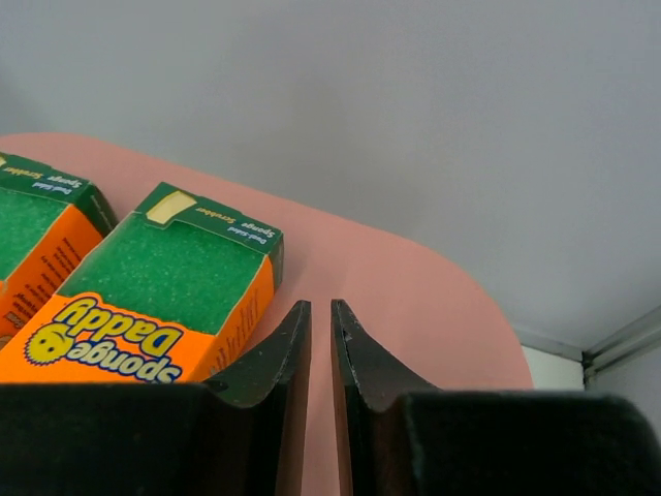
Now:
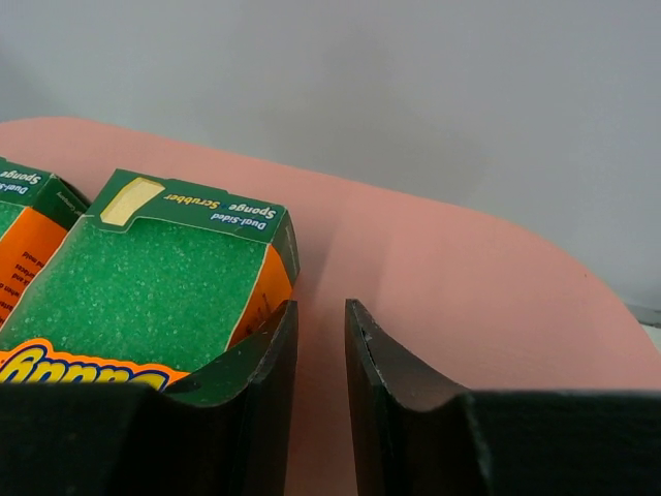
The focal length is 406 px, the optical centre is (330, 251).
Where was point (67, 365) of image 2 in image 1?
[112, 313]
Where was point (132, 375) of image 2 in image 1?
[158, 327]
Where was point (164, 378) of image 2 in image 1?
[180, 333]
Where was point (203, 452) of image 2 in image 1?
on the gripper
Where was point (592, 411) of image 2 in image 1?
on the gripper
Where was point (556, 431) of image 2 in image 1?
on the gripper
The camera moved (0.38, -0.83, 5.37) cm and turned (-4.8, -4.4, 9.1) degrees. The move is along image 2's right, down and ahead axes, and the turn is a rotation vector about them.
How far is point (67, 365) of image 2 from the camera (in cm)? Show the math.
In image 1: (112, 313)
Lens distortion: small
Without the rotation = (112, 313) rotated by (4.8, 4.4, -9.1) degrees = (162, 307)
Shift in x = 162 − 67 = 95 px
Pixels from centre = 162 − 330 = -168 px
Depth = (focal length × move right − pixels from centre × move ahead) / shift = (406 × 0.38 − (-168) × 5.37) / 95 = (154.28 − (-902.16)) / 95 = 1056.44 / 95 = 11.1 cm
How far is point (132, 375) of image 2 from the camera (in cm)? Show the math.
In image 1: (158, 327)
Lens distortion: small
Without the rotation = (158, 327) rotated by (4.8, 4.4, -9.1) degrees = (207, 313)
Shift in x = 207 − 132 = 75 px
Pixels from centre = 207 − 330 = -123 px
Depth = (focal length × move right − pixels from centre × move ahead) / shift = (406 × 0.38 − (-123) × 5.37) / 75 = (154.28 − (-660.51)) / 75 = 814.79 / 75 = 10.9 cm
